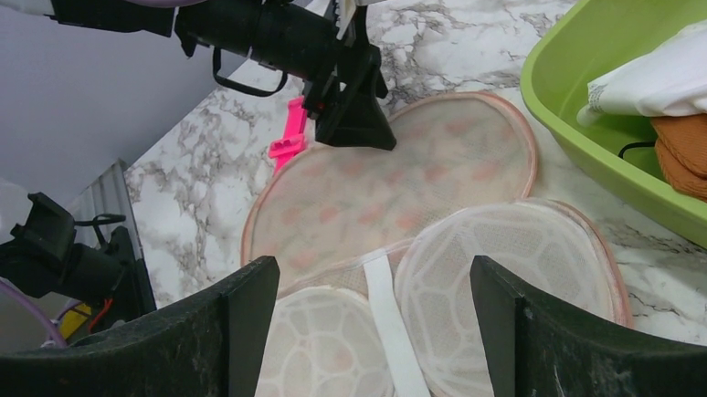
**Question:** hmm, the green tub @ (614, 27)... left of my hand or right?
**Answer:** right

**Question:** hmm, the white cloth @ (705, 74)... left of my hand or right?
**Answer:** right

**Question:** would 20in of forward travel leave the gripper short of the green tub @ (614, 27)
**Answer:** no

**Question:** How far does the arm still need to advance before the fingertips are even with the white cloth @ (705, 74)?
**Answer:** 11.7cm

